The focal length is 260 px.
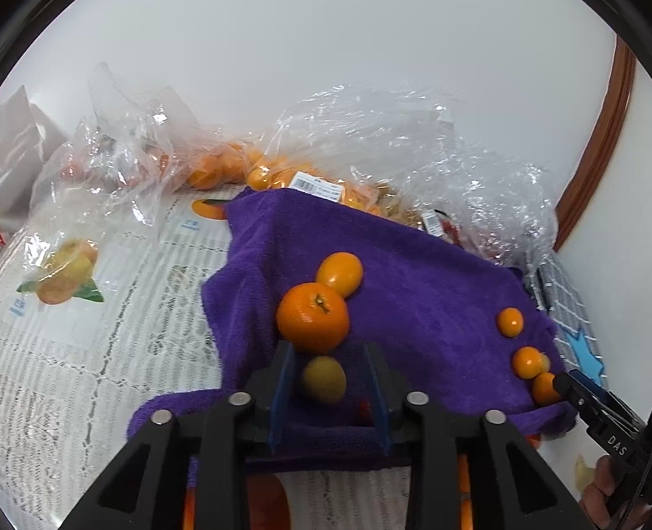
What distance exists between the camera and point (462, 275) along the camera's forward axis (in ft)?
0.958

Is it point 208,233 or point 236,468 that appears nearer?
point 236,468

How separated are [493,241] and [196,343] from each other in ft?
1.307

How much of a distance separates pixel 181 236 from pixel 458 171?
0.361 meters

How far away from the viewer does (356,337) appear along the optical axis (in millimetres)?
178

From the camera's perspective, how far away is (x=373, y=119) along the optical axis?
12.24 inches

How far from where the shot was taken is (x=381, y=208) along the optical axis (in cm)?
31.8

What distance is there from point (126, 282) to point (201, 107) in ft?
0.910

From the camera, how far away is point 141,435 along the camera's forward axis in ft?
0.166

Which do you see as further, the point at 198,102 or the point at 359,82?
the point at 359,82

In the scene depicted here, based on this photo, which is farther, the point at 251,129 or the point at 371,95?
the point at 251,129

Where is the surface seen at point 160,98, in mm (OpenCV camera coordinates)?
(-160, -165, 182)

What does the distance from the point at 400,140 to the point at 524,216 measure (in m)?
0.215

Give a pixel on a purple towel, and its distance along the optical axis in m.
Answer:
(418, 275), 0.269 m

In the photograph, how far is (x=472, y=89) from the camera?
32.1cm

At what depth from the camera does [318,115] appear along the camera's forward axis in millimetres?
296

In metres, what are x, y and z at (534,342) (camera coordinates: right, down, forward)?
(0.250, 0.089, 0.235)

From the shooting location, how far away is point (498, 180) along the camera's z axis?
30.8cm

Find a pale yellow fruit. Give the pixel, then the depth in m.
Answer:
[323,379], 0.126 m

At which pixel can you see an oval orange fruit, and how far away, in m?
[339, 273], 0.186 m
